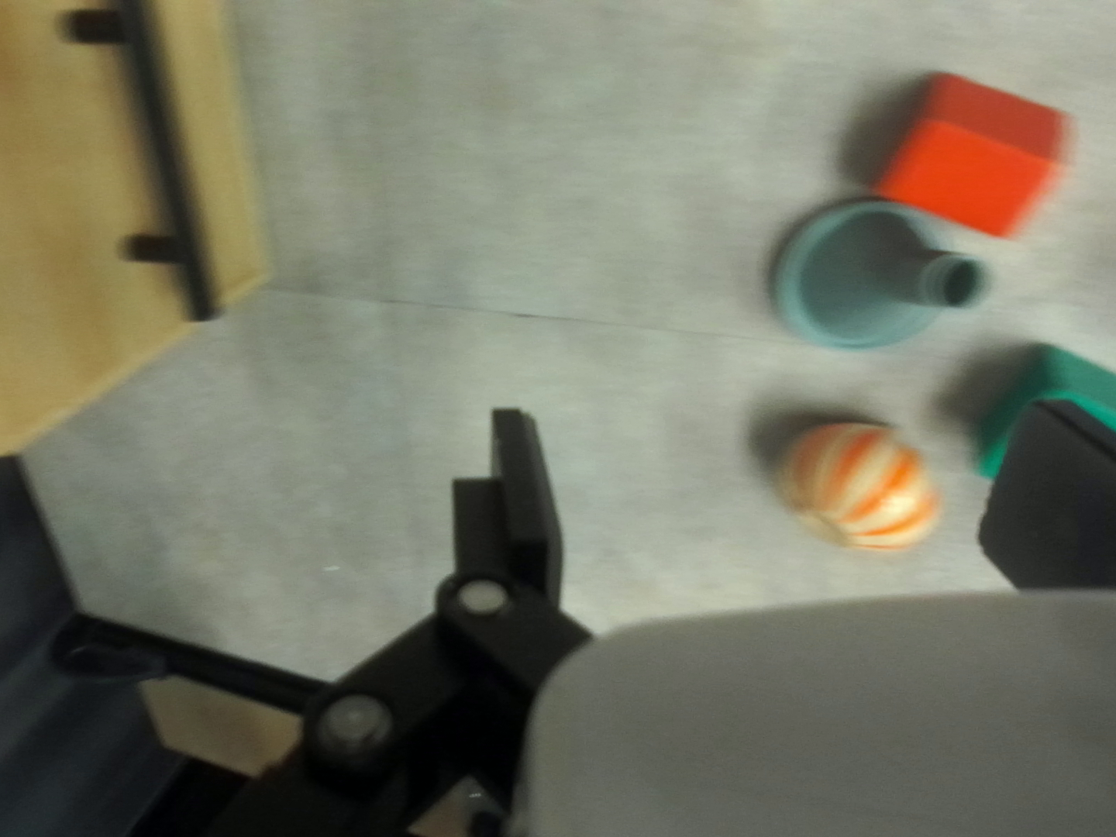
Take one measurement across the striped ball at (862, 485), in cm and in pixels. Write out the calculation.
Physical span ≈ 4.4 cm
Edges: (825, 535), (898, 439)
Span in pixels = √((898 - 825)² + (535 - 439)²) = 121 px
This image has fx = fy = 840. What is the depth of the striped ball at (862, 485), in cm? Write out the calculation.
Depth = focal length × physical span / span in pixels = 840 × 4.4 / 121 = 30.5 cm
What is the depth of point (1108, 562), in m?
0.12
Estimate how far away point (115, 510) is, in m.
0.56
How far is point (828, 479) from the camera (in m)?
0.30
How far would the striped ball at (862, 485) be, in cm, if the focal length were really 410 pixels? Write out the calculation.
Depth = focal length × physical span / span in pixels = 410 × 4.4 / 121 = 14.9 cm
